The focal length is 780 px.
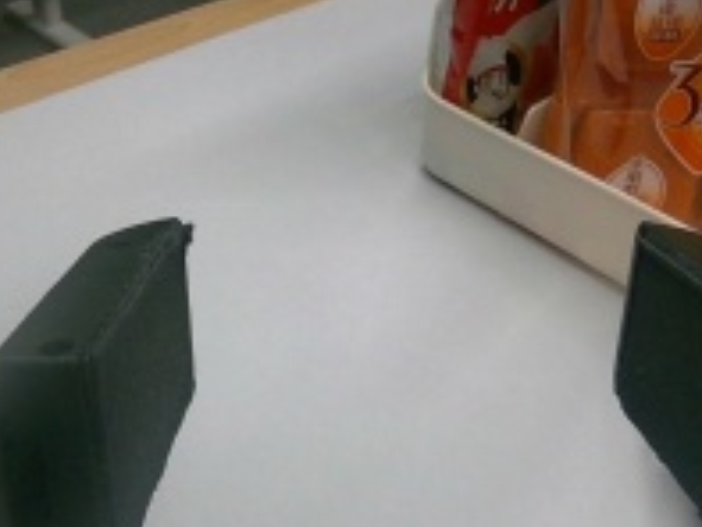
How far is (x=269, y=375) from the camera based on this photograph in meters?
0.30

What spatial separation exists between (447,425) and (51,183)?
227 millimetres

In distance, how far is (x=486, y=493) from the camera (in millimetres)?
273

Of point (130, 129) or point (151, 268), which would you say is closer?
point (151, 268)

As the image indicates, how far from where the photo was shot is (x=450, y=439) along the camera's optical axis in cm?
28.9

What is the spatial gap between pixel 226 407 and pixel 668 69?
0.780 ft

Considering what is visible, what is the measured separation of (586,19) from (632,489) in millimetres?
195

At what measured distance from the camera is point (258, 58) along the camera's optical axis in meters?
0.50

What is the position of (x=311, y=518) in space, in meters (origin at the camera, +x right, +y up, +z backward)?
(-0.013, -0.086, -0.257)

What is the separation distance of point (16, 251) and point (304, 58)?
0.792 ft

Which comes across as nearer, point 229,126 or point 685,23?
point 685,23

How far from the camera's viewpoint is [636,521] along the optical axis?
0.27 meters

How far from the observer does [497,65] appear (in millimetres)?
379

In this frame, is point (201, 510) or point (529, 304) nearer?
point (201, 510)

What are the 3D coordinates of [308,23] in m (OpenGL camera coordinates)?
(-0.030, 0.167, -0.553)

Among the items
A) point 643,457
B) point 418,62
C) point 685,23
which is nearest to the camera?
point 643,457

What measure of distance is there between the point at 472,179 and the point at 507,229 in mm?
31

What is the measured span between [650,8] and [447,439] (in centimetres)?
19.8

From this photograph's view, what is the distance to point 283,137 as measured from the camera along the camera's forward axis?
43.7 centimetres

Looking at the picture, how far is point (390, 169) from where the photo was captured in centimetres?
42.4

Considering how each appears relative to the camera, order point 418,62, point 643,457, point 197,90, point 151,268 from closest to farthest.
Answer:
point 151,268 → point 643,457 → point 197,90 → point 418,62

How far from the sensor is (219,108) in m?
0.45

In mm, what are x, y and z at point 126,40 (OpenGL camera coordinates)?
(-151, 149, -532)
